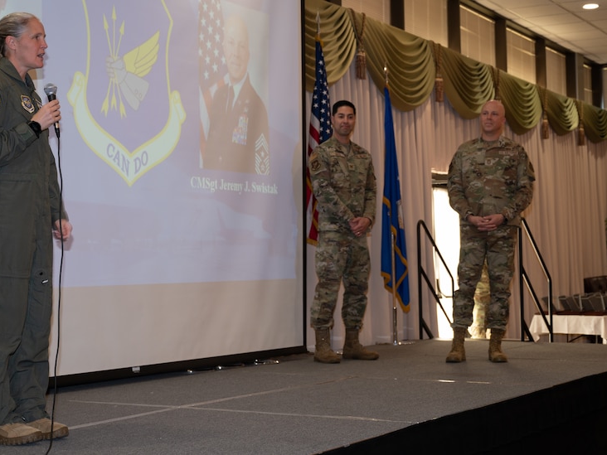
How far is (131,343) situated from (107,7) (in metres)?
1.87

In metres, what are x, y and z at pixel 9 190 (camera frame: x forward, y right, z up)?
(2.65, -0.97, 0.12)

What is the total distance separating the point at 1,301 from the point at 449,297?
6.10 m

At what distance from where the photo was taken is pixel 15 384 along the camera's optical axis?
272 cm

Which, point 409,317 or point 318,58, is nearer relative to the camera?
point 318,58

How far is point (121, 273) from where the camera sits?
443cm

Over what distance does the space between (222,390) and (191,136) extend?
5.43 feet

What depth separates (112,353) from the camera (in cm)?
436

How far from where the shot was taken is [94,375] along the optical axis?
167 inches

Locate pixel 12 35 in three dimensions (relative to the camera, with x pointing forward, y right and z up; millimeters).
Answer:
(2686, -969, 642)

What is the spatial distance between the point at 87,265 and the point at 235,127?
59.2 inches

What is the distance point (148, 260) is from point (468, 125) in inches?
221

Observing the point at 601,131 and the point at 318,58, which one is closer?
the point at 318,58

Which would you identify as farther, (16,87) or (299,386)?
(299,386)

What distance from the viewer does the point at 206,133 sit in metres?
5.03

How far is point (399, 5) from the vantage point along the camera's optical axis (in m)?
8.32

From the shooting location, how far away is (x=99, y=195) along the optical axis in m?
4.32

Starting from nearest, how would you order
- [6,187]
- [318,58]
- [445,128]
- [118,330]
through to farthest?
[6,187]
[118,330]
[318,58]
[445,128]

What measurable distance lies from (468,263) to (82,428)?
271 cm

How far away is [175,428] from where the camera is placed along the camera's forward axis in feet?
9.72

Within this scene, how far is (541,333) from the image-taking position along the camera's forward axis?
8.25 m

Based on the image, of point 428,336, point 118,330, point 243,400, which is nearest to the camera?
point 243,400

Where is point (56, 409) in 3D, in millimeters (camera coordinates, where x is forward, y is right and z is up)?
(3478, -1065, -788)
